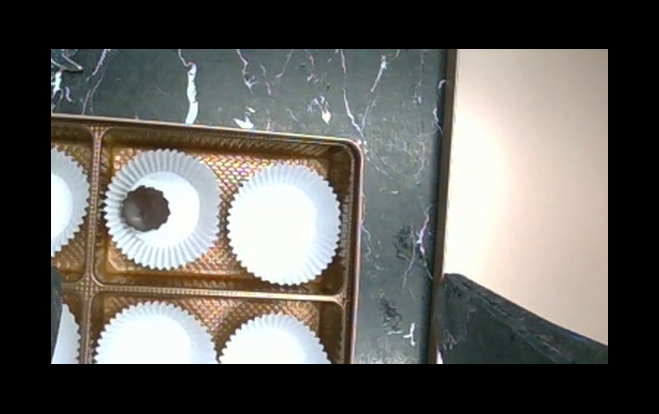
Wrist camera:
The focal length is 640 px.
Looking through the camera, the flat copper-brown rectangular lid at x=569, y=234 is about 0.486 metres away.
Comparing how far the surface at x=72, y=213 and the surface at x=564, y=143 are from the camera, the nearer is the surface at x=72, y=213.
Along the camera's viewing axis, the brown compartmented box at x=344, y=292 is 0.394 metres out.
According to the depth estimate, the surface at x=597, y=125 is 0.493 metres from the camera.
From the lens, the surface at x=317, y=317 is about 0.406 metres away.
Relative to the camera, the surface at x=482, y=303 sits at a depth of 0.125 metres.
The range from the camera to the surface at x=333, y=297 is 0.394 metres.
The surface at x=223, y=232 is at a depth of 0.402 metres.
